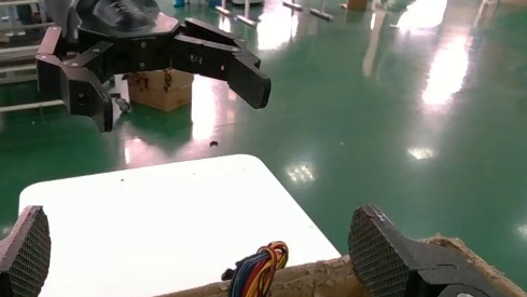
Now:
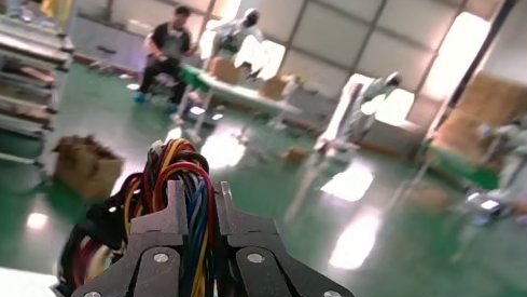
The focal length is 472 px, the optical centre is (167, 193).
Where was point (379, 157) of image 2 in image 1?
out of view
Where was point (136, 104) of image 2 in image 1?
[177, 10]
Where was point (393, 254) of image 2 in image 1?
[496, 65]
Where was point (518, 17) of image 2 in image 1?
out of view
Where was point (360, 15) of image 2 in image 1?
out of view
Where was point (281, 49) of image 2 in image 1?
out of view
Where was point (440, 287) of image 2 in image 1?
out of view
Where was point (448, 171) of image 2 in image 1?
out of view
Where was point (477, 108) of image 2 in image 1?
out of view
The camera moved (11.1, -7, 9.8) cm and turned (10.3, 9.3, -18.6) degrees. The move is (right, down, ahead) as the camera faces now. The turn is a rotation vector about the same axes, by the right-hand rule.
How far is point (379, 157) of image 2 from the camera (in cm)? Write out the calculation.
In image 1: out of view, so can't triangulate
Depth ≈ 901.7 cm
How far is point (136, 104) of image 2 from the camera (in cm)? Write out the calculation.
In image 1: (177, 10)
Lens distortion: small
Without the rotation = (177, 10) rotated by (-10.3, -9.3, 18.6) degrees = (145, 101)
Shift in x = 145 - 136 = 9 px, too small to triangulate
Depth ≈ 610.4 cm
